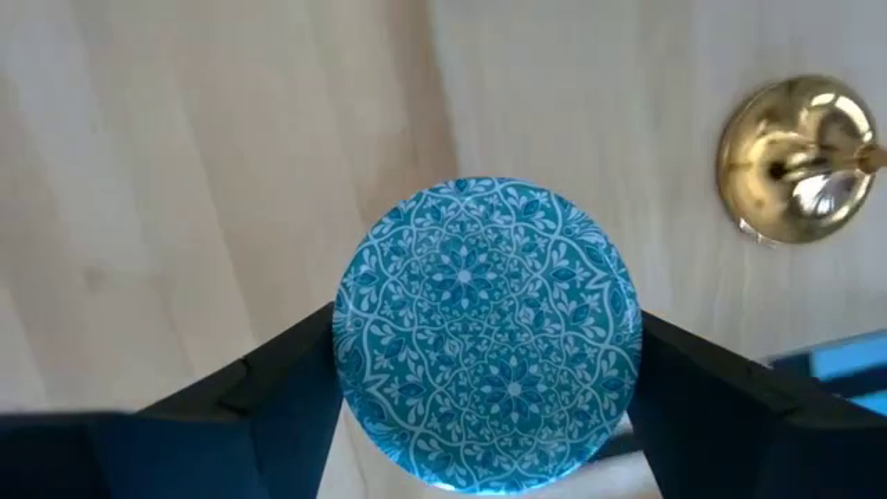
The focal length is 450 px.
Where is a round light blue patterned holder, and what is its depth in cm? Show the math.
Position in the image: (488, 316)
Opposite edges: (334, 335), (640, 335)
Size in the image = 640 − 334 = 306 px
Actual size ≈ 5.8 cm
Distance = focal length × actual size / size in the image = 450 × 5.8 / 306 = 8.5 cm
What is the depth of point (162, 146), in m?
0.29
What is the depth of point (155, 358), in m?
0.31
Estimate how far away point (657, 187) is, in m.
0.18
